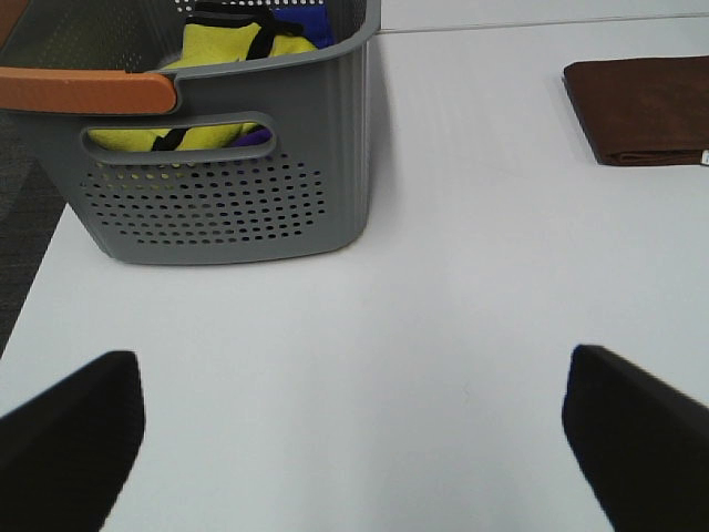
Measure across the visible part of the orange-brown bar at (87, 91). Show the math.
Physical size ≈ 2.3 cm
Edge pixels: (87, 113), (89, 69)
Size in pixels = √((89 − 87)² + (113 − 69)²) = 44 px
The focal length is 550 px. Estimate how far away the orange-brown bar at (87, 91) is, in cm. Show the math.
Distance from the camera = focal length × physical size / size in pixels = 550 × 2.3 / 44 = 28.8 cm
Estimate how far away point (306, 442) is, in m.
0.347
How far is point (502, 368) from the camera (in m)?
0.372
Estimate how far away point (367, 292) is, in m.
0.416
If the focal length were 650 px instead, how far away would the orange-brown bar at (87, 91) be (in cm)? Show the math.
Distance from the camera = focal length × physical size / size in pixels = 650 × 2.3 / 44 = 34.0 cm
